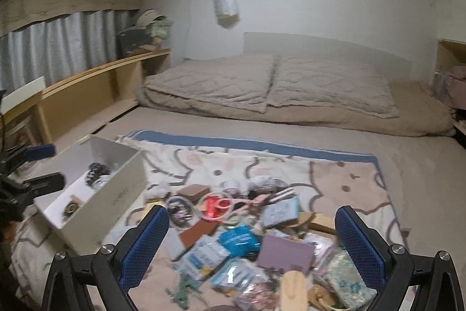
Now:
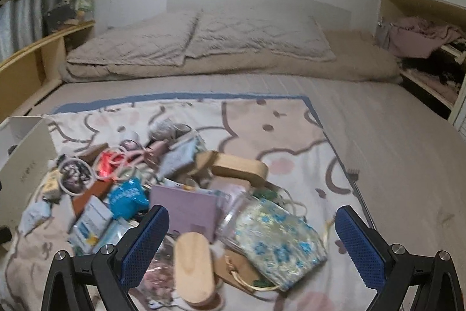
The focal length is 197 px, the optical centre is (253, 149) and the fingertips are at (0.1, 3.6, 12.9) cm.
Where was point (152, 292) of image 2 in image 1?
out of view
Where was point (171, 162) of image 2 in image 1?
[275, 214]
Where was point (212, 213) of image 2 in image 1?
[310, 258]
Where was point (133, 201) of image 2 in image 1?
[247, 244]
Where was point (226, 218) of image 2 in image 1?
[319, 262]
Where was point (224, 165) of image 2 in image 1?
[319, 223]
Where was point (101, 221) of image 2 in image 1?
[217, 258]
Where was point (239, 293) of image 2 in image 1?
out of view
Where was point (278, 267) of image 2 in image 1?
[351, 296]
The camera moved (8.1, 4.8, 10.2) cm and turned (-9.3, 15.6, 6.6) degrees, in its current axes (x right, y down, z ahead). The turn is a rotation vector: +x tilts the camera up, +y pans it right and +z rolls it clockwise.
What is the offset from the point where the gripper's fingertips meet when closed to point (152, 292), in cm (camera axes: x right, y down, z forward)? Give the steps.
In image 1: out of view, so can't triangulate
Depth ≈ 15.3 cm
Right of the camera ≈ -11.0 cm
Down from the camera ≈ 15.6 cm
From the fingertips = (right, down, depth) - fingertips = (-11.0, 15.6, 15.3) - (0.1, 3.6, 12.9) = (-11.1, 12.0, 2.4) cm
Between the fingers? no
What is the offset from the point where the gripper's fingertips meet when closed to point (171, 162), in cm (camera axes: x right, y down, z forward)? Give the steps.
In image 1: (275, 214)
Lens distortion: too large to triangulate
Depth ≈ 29.7 cm
Right of the camera ≈ -13.1 cm
Down from the camera ≈ 2.0 cm
From the fingertips = (right, down, depth) - fingertips = (-13.1, 2.0, 29.7) - (0.1, 3.6, 12.9) = (-13.2, -1.6, 16.8) cm
Between the fingers? no
